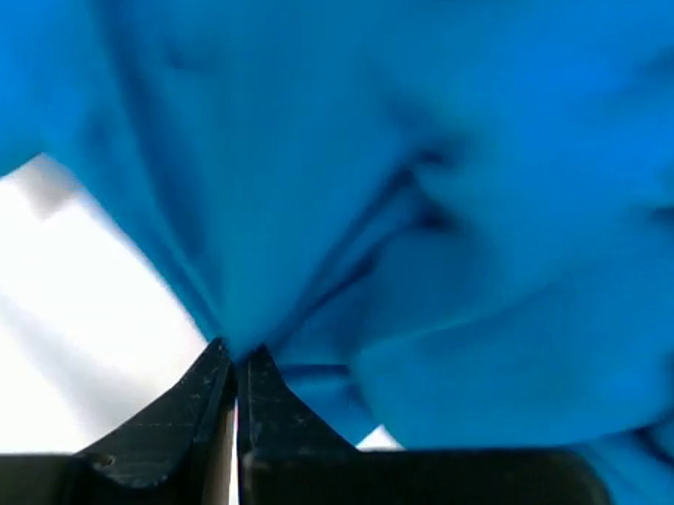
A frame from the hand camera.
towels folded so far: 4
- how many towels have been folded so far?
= 4 towels have been folded so far.
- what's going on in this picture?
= black gripper jaws are up against a wrinkled blue cloth, with a bright white surface showing behind it.
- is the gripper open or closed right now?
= it looks closed or very nearly so, with the tips of its jaws together.
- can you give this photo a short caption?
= a close-up from a robot's gripper camera over crumpled fabric.
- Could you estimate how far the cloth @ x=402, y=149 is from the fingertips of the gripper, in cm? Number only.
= 6.5
